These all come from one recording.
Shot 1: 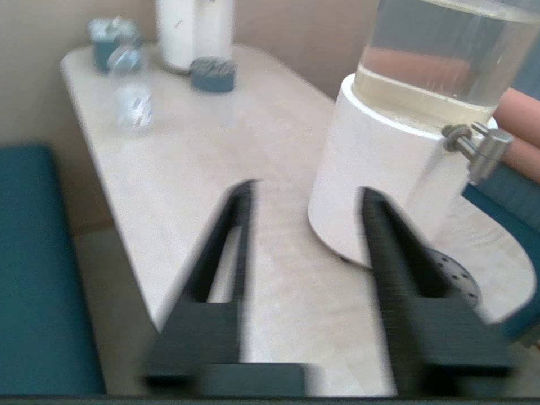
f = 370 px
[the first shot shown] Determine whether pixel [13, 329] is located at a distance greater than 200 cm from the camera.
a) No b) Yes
a

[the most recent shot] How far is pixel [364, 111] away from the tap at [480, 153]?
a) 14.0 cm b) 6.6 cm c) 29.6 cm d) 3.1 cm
a

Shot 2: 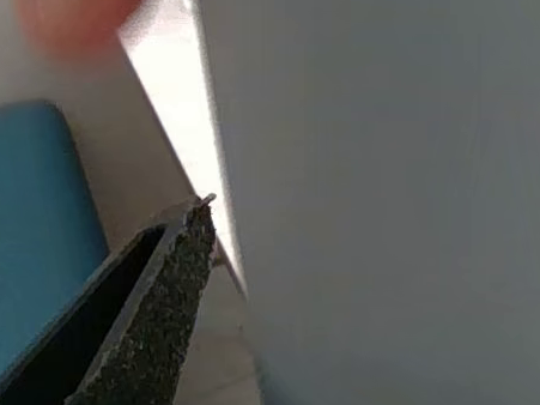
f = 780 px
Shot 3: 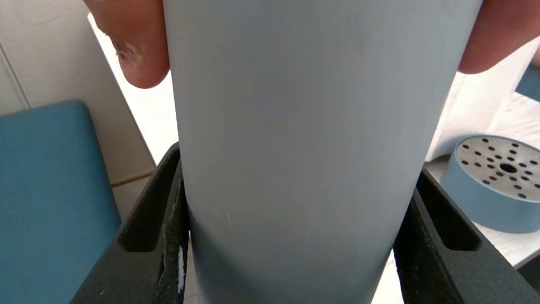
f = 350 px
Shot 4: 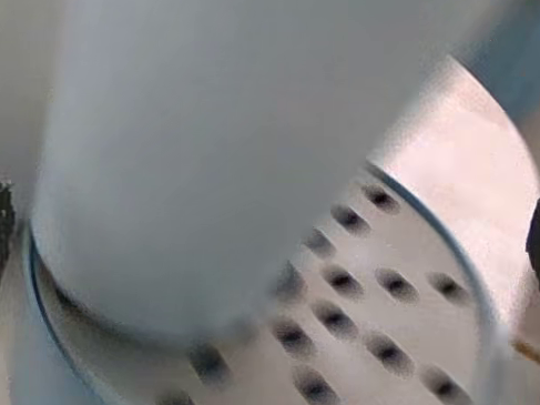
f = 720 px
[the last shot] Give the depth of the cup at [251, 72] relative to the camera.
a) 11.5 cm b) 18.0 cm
a

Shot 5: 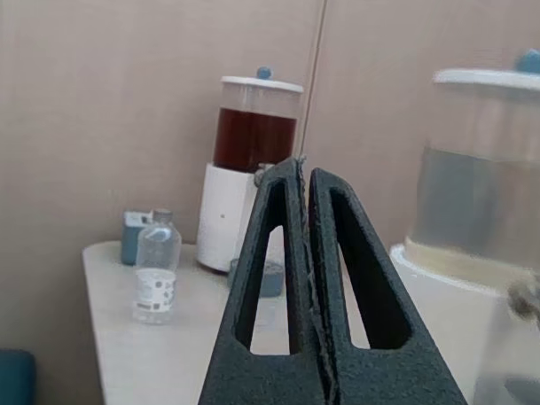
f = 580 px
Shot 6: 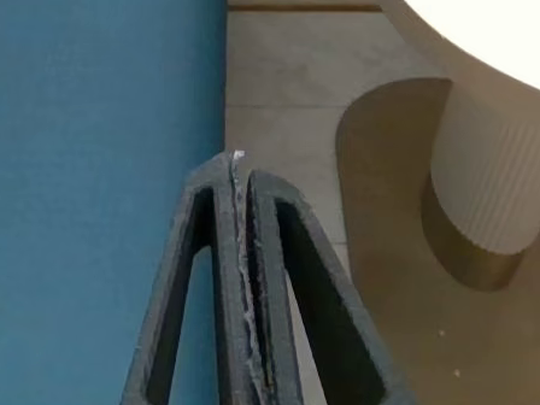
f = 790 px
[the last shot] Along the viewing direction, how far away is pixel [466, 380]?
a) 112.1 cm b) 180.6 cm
a

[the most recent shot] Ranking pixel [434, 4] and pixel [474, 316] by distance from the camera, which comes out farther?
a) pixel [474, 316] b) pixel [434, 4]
a

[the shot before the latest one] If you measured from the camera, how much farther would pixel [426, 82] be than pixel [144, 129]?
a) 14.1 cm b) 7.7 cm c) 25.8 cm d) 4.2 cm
c

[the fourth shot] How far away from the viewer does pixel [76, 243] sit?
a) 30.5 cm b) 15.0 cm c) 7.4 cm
b

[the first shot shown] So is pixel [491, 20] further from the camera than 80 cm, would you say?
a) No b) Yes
a

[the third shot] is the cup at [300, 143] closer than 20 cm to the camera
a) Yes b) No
a

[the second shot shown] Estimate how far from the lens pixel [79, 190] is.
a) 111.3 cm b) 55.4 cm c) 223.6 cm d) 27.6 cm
a

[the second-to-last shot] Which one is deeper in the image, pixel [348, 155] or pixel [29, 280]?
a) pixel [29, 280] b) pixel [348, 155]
b

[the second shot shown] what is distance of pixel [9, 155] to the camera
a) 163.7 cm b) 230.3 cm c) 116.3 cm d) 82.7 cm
c

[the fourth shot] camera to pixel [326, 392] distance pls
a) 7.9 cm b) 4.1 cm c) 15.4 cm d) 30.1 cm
c

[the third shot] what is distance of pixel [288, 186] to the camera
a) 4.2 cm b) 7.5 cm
b

